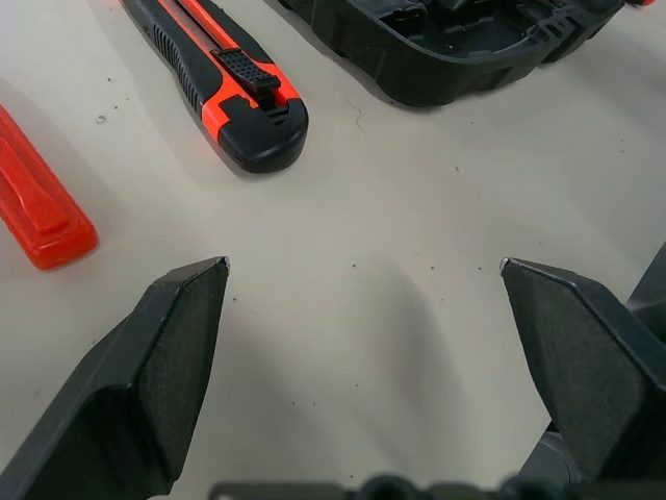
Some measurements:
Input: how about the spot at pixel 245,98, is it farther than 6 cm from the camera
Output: yes
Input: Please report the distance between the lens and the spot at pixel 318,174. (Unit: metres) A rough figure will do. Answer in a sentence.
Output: The estimated depth of the spot at pixel 318,174 from the camera is 0.15 m.
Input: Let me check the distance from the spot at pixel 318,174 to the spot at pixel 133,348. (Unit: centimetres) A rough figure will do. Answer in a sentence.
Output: A string stretched from the spot at pixel 318,174 to the spot at pixel 133,348 would measure 10 cm.
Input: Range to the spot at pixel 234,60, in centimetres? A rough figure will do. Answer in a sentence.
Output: From where the picture was taken, the spot at pixel 234,60 is about 15 cm away.
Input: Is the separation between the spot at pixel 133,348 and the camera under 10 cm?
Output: yes
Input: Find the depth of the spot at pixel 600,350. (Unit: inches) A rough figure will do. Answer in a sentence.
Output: The z-distance from the camera to the spot at pixel 600,350 is 3 in.
